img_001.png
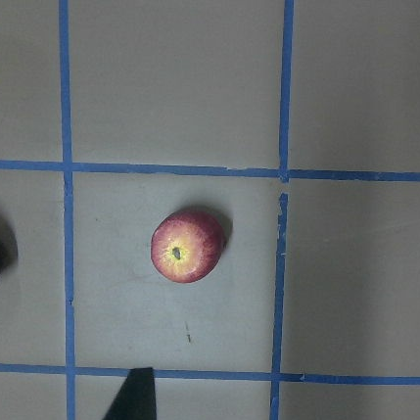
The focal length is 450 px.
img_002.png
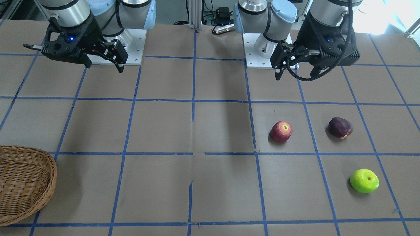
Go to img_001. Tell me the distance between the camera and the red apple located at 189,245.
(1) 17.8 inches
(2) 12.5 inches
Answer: (1) 17.8 inches
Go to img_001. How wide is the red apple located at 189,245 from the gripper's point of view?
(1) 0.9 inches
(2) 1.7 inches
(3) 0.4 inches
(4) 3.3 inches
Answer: (4) 3.3 inches
